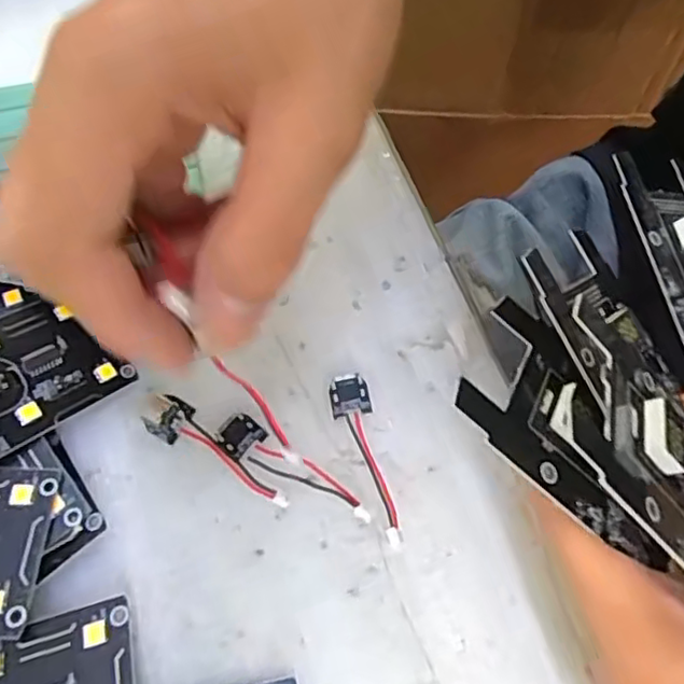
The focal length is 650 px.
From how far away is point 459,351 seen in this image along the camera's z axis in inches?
8.76

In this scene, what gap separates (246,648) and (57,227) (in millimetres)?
122

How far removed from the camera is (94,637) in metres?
0.181

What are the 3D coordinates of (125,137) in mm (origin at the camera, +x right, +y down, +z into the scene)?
(-46, -44, 131)

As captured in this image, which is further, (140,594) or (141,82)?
(140,594)

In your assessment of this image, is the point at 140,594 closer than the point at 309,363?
Yes

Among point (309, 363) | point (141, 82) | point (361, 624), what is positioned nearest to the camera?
point (141, 82)

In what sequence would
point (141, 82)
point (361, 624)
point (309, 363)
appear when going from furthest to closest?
point (309, 363)
point (361, 624)
point (141, 82)

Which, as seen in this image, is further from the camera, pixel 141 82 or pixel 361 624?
pixel 361 624

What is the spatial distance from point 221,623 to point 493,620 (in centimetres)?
7.4

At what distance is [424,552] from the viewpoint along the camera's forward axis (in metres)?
0.201

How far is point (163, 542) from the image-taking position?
0.657 ft

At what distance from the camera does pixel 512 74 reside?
1.769 feet

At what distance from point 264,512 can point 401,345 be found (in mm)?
67

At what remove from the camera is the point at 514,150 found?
0.634 meters

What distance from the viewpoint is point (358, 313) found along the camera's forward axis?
22.4 centimetres

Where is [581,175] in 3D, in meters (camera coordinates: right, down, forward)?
(0.150, -0.107, 0.388)

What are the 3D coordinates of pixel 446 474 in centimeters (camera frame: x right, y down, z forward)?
(3.2, 3.7, 20.8)

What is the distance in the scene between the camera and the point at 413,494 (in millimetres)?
207

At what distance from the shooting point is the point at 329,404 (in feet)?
0.703

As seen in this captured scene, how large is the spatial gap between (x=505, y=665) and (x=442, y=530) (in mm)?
35

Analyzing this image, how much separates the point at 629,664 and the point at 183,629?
0.111 metres
